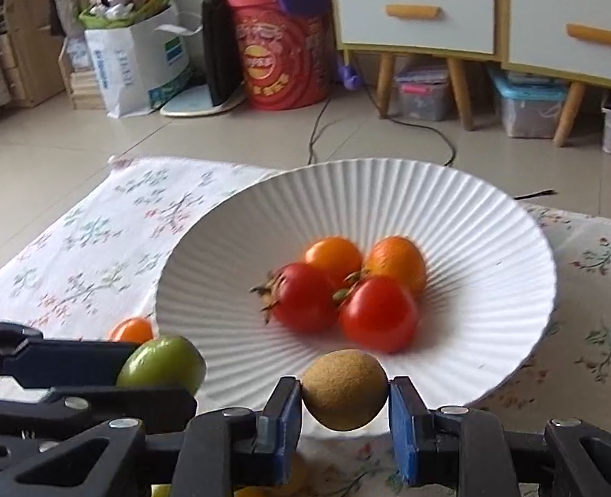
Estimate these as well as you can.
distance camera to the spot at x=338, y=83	141cm
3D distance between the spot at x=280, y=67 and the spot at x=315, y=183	105cm
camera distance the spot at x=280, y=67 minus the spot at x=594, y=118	25cm
